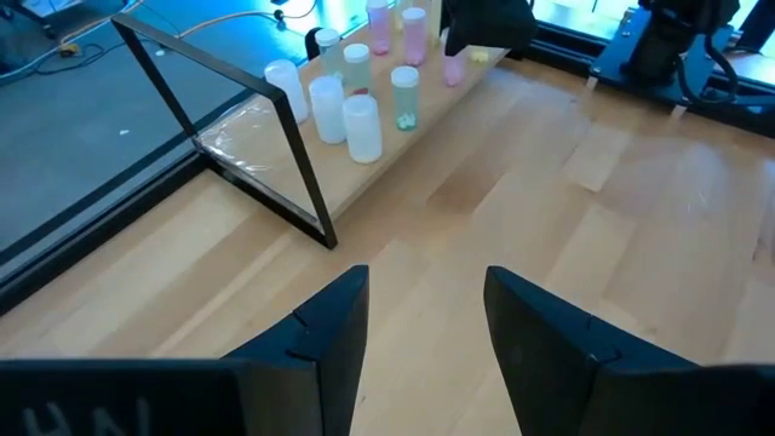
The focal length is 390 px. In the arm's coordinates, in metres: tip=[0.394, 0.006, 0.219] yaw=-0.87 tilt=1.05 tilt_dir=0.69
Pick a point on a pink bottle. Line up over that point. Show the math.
Pink bottle: pixel (413, 24)
Where the gripper would land: below the picture
Gap right in the picture ≈ 0.017 m
Gap up in the picture ≈ 0.406 m
Picture right, in the arm's axes = (cos(yaw), sin(yaw)) = (cos(-0.87), sin(-0.87)) = (0.645, -0.764)
Picture up, in the arm's axes = (-sin(yaw), cos(yaw)) = (0.764, 0.645)
Move = gap right * picture right + gap up * picture up = 0.017 * (0.645, -0.764) + 0.406 * (0.764, 0.645) = (0.321, 0.249) m
Goal = tip + move = (0.394, 0.006) + (0.321, 0.249) = (0.715, 0.255) m
Length of the move = sqrt(0.321^2 + 0.249^2) = 0.406 m
Already lined up (within 0.02 m)? 0.406 >= 0.02, so no
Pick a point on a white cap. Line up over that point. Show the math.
White cap: pixel (405, 76)
Where the gripper would land: below the picture
Gap right in the picture ≈ 0.004 m
Gap up in the picture ≈ 0.291 m
Picture right, in the arm's axes = (cos(yaw), sin(yaw)) = (cos(-0.87), sin(-0.87)) = (0.645, -0.764)
Picture up, in the arm's axes = (-sin(yaw), cos(yaw)) = (0.764, 0.645)
Move = gap right * picture right + gap up * picture up = 0.004 * (0.645, -0.764) + 0.291 * (0.764, 0.645) = (0.225, 0.185) m
Goal = tip + move = (0.394, 0.006) + (0.225, 0.185) = (0.619, 0.191) m
Length of the move = sqrt(0.225^2 + 0.185^2) = 0.291 m
Already lined up (within 0.02 m)? 0.291 >= 0.02, so no
